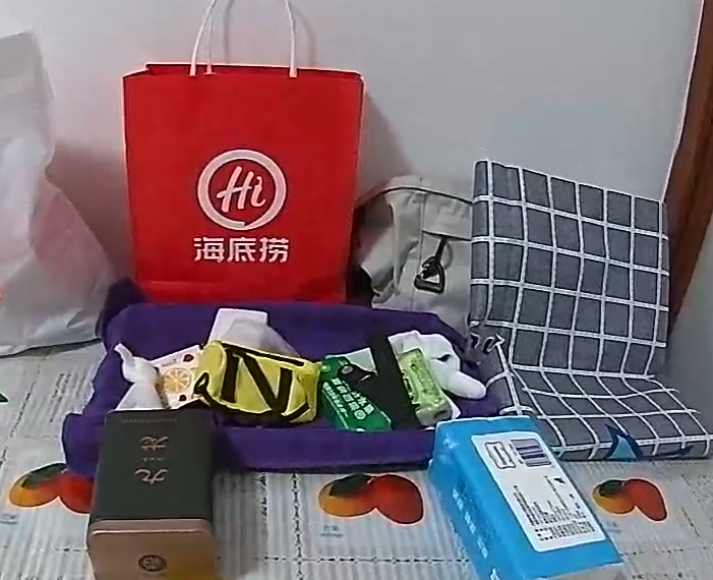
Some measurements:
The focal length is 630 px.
is point (201, 471) more distant from the lens than point (146, 103)
=> No
is point (663, 566) more distant from the lens than point (242, 95)
=> No
is point (146, 389) more distant from the lens than point (159, 10)
=> No
How far away from the viewer does point (495, 72) sit? Spell it out.
=> Seventy-three centimetres
Compute the norm of the vector from point (495, 72) to point (146, 389). Spell it out.
=> Fifty-five centimetres
